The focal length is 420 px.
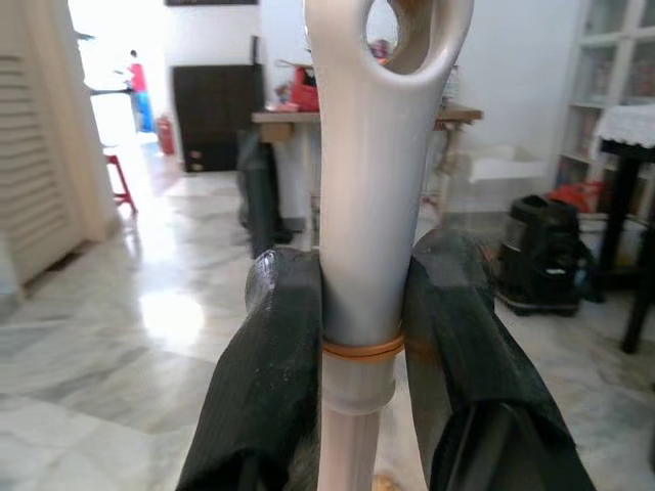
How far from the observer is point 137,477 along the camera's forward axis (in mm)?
925

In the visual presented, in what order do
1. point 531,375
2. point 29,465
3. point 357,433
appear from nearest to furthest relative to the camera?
point 531,375, point 357,433, point 29,465

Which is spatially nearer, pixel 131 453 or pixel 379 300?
pixel 379 300

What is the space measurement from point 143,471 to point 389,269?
3.546ft

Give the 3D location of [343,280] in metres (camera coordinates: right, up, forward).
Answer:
(0.003, -0.008, 0.087)

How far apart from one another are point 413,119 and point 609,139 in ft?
5.310

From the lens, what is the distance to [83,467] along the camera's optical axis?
94.3cm

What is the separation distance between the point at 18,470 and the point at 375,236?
1.225 m

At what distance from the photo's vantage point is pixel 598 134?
55.56 inches

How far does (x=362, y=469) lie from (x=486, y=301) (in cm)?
7.6

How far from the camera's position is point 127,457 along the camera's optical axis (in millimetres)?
964

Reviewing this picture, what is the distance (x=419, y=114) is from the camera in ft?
0.237

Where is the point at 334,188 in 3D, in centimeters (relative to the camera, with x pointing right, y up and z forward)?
(0.1, 1.1, 8.0)

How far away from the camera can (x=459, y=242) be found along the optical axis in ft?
0.335

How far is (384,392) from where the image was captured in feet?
0.347

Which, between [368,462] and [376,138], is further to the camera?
[368,462]

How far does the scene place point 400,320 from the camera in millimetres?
95

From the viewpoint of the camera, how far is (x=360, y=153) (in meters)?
0.074

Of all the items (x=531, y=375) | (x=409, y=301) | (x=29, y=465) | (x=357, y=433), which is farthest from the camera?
(x=29, y=465)

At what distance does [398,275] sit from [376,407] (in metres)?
0.041

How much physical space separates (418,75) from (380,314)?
0.159 ft

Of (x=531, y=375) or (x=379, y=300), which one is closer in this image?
(x=531, y=375)

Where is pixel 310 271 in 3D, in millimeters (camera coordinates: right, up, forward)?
(-4, -6, 87)
